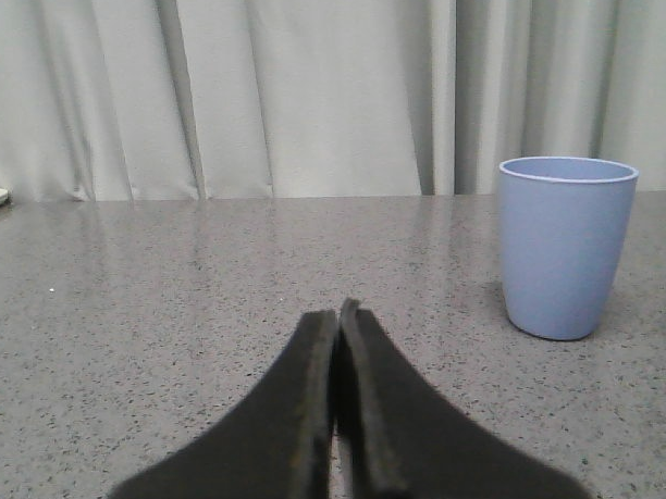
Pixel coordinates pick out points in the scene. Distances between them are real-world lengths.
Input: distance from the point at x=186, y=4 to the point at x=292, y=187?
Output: Roughly 0.244 meters in a straight line.
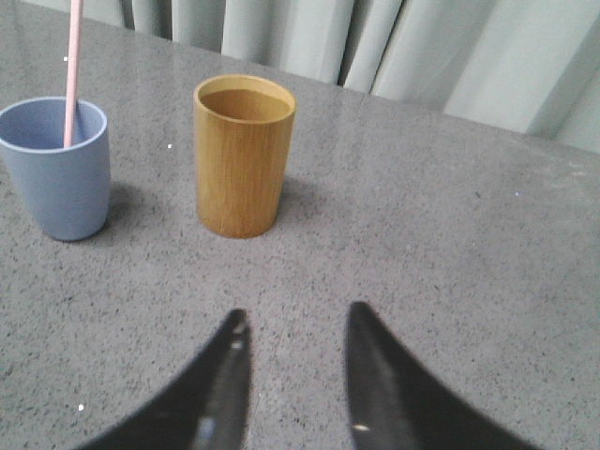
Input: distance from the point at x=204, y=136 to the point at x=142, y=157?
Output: Roughly 0.170 meters in a straight line.
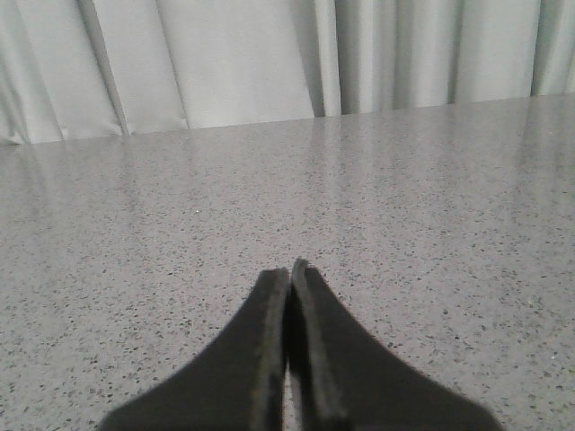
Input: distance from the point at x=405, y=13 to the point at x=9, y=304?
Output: Roughly 0.630 meters in a straight line.
